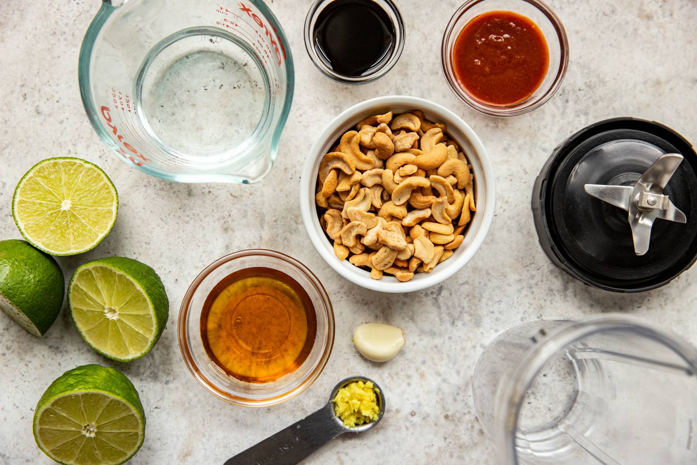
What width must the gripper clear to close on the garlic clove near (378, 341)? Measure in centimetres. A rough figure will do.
2
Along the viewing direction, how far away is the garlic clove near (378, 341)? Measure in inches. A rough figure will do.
15
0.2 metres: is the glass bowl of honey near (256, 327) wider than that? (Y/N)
N
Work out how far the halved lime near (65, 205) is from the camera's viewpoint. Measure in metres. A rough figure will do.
0.38
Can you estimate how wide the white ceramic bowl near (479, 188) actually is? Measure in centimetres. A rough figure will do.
10
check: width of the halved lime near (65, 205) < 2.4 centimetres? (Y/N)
N
